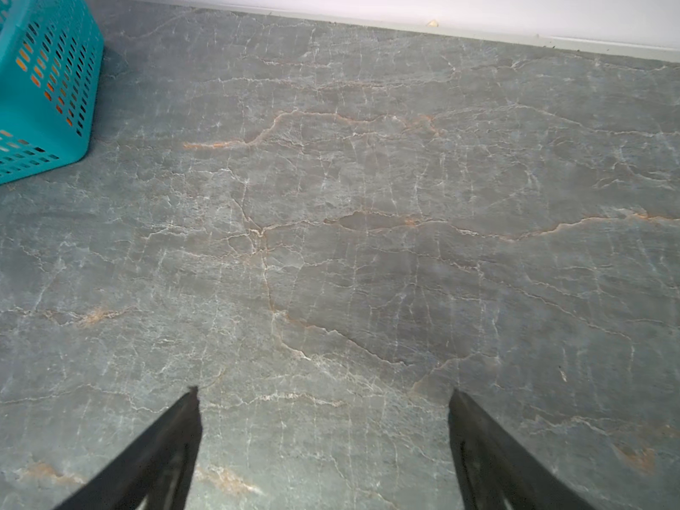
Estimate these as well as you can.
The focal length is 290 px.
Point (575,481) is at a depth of 17.3 centimeters.
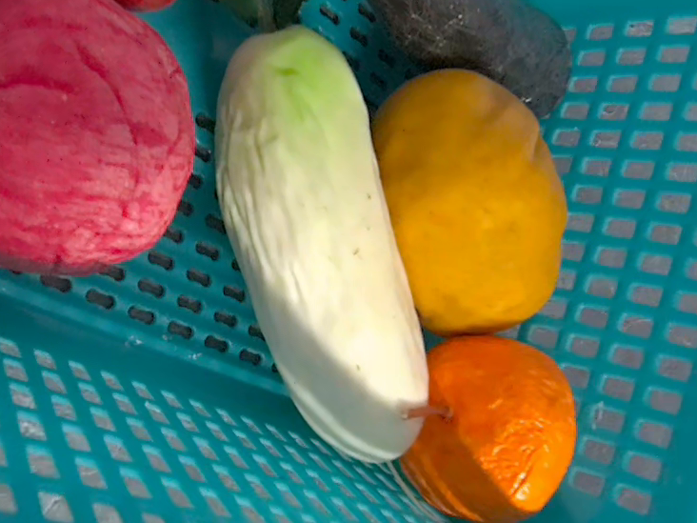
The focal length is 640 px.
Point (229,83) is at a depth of 18.5 centimeters.
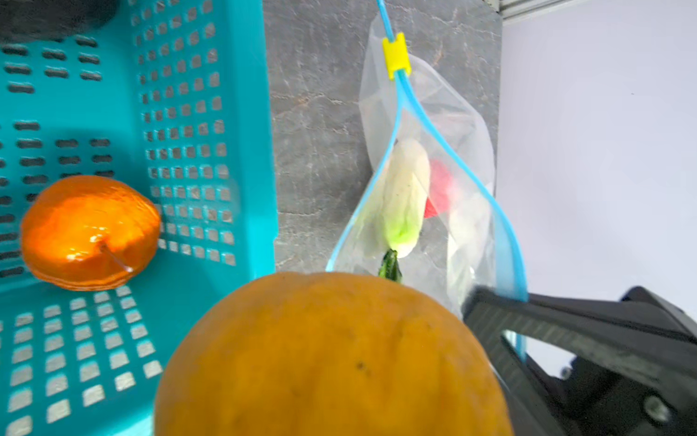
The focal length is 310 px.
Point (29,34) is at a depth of 14.0 centimeters.
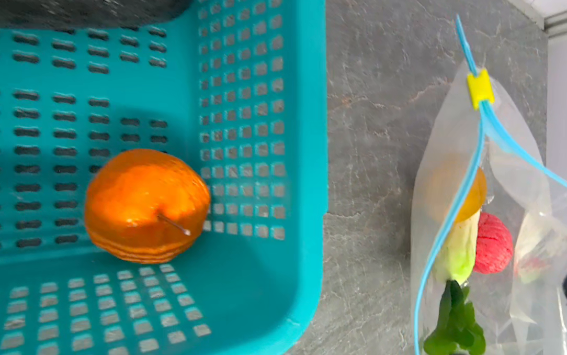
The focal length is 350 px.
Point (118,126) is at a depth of 24.0 centimeters.
